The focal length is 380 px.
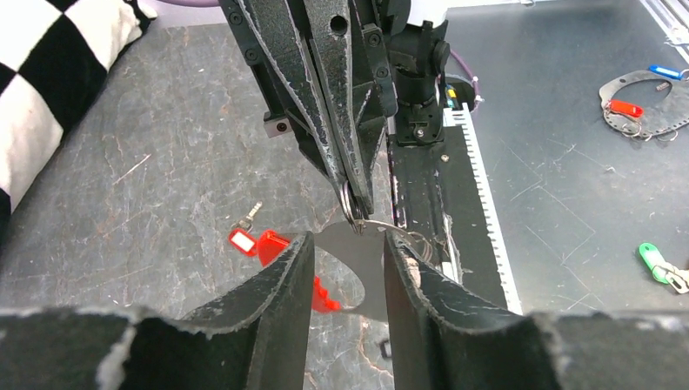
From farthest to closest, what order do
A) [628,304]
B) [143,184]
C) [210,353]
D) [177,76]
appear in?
[177,76] → [143,184] → [628,304] → [210,353]

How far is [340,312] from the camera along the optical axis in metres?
0.431

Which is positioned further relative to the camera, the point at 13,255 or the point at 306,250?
the point at 13,255

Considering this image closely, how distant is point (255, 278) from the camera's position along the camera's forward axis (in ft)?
0.322

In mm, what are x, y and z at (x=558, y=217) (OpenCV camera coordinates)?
(273, 28, 470)

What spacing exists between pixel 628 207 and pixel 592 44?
338 mm

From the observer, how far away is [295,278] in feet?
0.324

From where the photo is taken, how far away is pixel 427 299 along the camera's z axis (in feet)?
0.268

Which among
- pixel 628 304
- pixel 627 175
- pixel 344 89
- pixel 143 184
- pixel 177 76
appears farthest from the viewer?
pixel 177 76

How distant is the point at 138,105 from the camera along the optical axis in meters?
0.652

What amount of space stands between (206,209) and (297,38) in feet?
1.350

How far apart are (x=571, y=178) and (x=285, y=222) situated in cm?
39.0

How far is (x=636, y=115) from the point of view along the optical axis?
0.541 meters

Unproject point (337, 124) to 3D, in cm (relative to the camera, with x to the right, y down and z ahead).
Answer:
(-0.3, -2.9, 15.4)

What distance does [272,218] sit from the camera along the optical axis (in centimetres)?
50.7

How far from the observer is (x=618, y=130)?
1.752 feet

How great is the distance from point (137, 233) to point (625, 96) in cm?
74.7

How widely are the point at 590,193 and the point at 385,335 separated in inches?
12.83

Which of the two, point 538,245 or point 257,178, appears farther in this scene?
point 257,178

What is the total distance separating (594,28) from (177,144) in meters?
0.757

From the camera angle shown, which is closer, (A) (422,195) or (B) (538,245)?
(B) (538,245)

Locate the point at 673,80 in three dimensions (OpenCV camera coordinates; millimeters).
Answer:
(519, -180, 575)

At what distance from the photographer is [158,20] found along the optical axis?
0.797 meters
